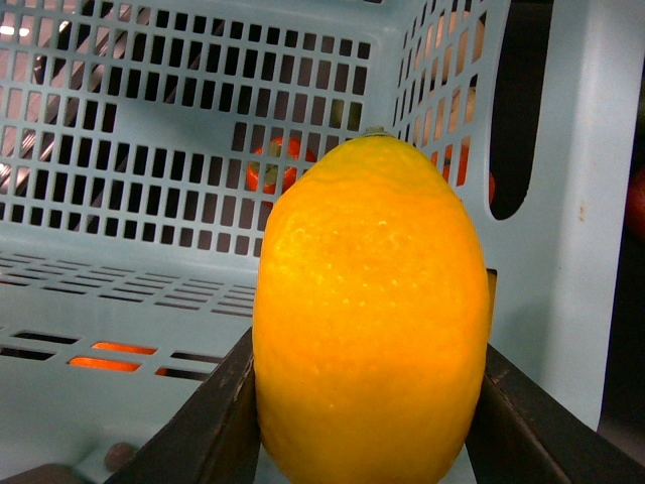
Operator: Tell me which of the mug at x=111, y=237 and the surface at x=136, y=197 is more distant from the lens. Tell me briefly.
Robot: There isn't a mug in this view.
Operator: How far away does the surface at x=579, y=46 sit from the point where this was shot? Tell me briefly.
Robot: Roughly 4.4 inches.
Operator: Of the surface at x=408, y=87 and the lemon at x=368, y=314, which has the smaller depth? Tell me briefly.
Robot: It looks like the lemon at x=368, y=314 is nearer.
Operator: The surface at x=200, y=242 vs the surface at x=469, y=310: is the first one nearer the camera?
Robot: No.
